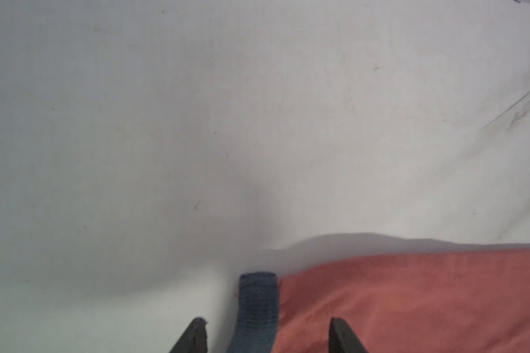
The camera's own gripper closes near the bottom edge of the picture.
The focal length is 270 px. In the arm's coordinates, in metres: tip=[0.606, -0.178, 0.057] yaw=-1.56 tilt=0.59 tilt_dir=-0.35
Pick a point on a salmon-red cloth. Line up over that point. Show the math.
Salmon-red cloth: pixel (501, 337)
Spot straight below the gripper: (258, 311)
Gap right in the picture ≈ 0.147 m
Gap up in the picture ≈ -0.030 m
Picture right, in the arm's axes = (cos(yaw), sin(yaw)) = (cos(-1.56), sin(-1.56)) = (0.011, -1.000)
Picture up, in the arm's axes = (-sin(yaw), cos(yaw)) = (1.000, 0.011)
Move = gap right × picture right + gap up × picture up = 0.147 × (0.011, -1.000) + (-0.030) × (1.000, 0.011) = (-0.028, -0.147) m
New position = tip + move = (0.606, -0.178) + (-0.028, -0.147) = (0.578, -0.325) m
Length of the move = √((-0.028)² + (-0.147)²) = 0.150 m
Lined up before moving (within 0.02 m)? 0.150 ≥ 0.02, so no
